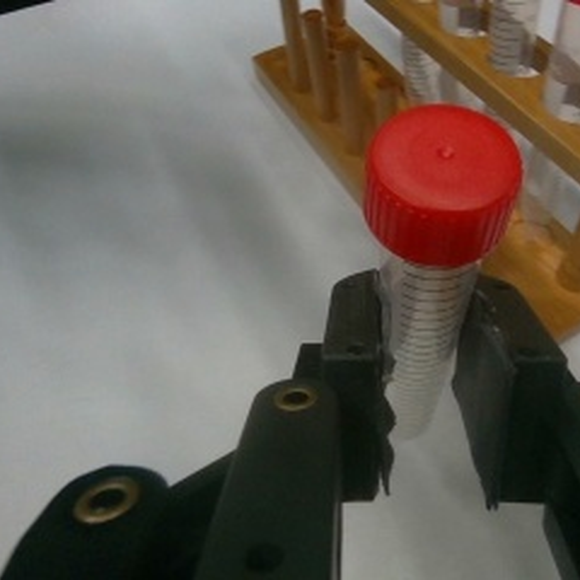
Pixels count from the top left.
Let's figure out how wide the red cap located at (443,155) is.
Side to side, the width of the red cap located at (443,155) is about 16 millimetres.

